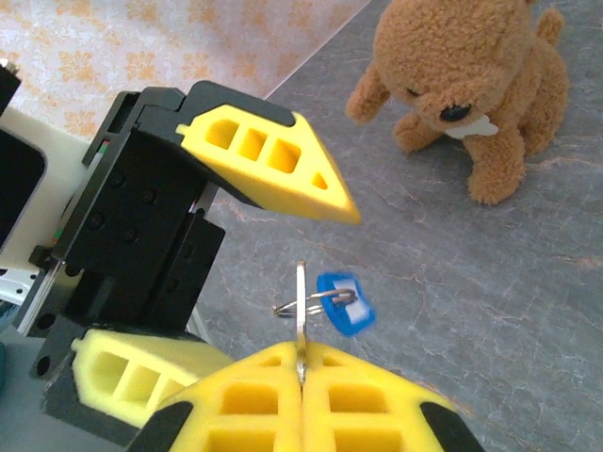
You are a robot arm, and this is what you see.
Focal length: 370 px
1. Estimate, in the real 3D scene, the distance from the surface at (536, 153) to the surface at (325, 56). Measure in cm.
Approximately 40.5 centimeters.
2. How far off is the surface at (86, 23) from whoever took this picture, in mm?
Approximately 550 millimeters.
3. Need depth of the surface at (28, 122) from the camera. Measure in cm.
Approximately 11.1 centimeters.
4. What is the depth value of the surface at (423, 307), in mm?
Approximately 371 millimeters.
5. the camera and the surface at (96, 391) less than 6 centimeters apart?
No.
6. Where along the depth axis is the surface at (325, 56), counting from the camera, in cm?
Approximately 65.2 centimeters.
